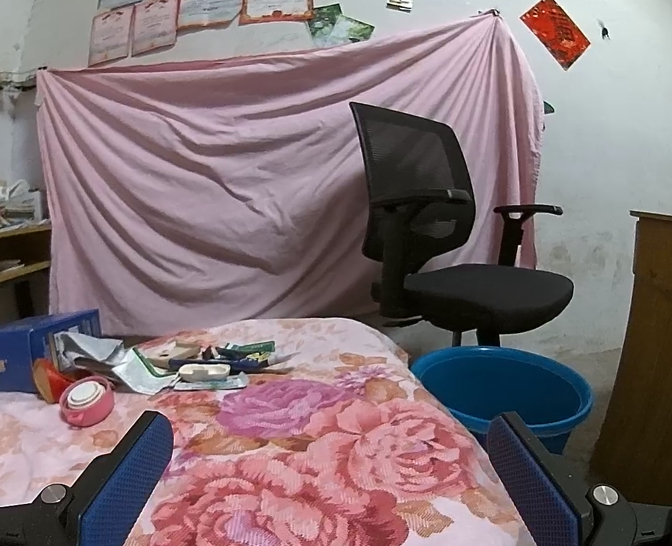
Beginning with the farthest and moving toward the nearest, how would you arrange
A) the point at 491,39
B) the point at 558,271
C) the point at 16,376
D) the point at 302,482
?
the point at 558,271
the point at 491,39
the point at 16,376
the point at 302,482

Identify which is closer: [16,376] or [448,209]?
[16,376]

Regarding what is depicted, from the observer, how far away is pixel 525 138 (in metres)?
1.210

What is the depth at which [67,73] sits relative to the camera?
104.9 centimetres

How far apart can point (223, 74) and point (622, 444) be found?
5.441 feet

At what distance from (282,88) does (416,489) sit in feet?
4.236

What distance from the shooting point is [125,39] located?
1.128m

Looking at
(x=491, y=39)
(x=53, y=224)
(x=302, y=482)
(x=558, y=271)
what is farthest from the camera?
(x=558, y=271)

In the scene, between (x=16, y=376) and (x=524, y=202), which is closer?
(x=16, y=376)

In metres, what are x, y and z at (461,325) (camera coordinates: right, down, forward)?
(0.253, 0.102, 0.721)

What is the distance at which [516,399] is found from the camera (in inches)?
21.51

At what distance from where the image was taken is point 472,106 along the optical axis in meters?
1.291

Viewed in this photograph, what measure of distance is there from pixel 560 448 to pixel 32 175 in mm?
1823

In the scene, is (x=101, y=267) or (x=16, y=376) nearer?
(x=16, y=376)

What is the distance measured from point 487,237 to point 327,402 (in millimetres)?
1242

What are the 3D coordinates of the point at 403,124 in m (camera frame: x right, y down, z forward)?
(0.205, -0.453, 1.068)

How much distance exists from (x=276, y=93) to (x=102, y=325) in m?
1.049

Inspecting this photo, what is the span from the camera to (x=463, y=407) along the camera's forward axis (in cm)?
57.5

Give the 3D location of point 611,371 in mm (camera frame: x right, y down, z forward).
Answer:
(1323, 435, 1386)

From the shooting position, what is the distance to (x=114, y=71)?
1.096 m

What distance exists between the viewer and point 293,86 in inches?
47.22

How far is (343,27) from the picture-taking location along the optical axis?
1223 mm

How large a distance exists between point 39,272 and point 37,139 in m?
0.605
